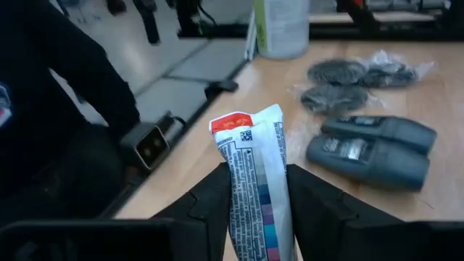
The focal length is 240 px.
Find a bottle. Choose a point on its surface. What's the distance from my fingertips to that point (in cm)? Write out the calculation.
Where the fingertips would meet: pixel (255, 171), depth ~ 10.9 cm
Bottle: pixel (280, 14), depth ~ 42.9 cm
Forward = object depth - fingertip depth = 42.9 - 10.9 = 32.0 cm
Right of the fingertips ~ 7.8 cm
Down from the fingertips ~ -23.2 cm
Distance = sqrt(forward**2 + right**2 + down**2) = sqrt(32.0**2 + 7.8**2 + (-23.2)**2) = 40.3 cm
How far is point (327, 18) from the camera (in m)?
0.564
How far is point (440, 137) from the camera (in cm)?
26.8
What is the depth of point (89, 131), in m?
0.618
